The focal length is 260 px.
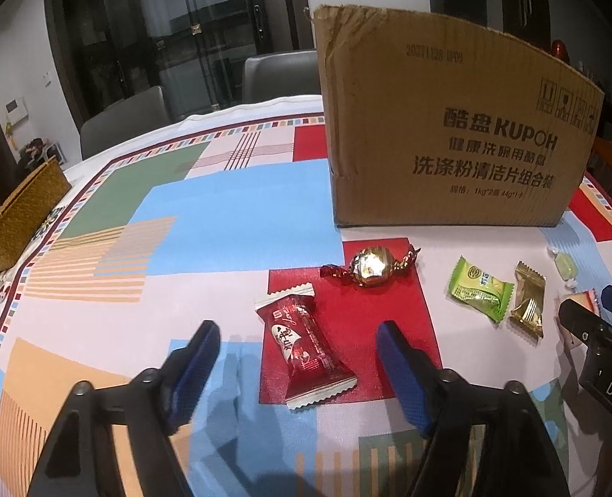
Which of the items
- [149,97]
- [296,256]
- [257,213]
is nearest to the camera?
[296,256]

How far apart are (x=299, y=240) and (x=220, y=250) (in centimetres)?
6.0

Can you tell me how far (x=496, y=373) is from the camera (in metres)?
0.10

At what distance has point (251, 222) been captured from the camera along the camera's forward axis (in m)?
0.21

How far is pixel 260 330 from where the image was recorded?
0.14 meters

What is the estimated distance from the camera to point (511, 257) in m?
0.15

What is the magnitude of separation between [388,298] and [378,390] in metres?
0.06

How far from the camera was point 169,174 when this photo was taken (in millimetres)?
305

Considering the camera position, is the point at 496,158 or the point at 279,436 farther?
the point at 496,158

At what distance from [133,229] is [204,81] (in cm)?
134.5

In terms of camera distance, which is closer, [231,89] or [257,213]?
[257,213]

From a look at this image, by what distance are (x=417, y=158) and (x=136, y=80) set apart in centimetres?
174.7

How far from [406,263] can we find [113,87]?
7.324 ft

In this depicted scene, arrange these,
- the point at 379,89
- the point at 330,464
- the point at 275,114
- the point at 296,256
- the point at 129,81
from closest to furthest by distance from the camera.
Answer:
the point at 330,464
the point at 379,89
the point at 296,256
the point at 275,114
the point at 129,81

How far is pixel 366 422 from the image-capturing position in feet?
0.33

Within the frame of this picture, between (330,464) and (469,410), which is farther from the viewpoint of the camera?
(330,464)

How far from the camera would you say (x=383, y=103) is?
0.389ft

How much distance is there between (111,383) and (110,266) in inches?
4.63

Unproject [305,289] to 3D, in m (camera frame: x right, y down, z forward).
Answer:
(0.000, 0.022, 0.141)

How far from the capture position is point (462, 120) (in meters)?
0.12

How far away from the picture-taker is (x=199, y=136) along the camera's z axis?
1.324ft

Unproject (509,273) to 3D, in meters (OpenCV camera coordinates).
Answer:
(0.146, 0.017, 0.144)

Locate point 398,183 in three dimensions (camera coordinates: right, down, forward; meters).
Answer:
(0.059, -0.042, 0.156)
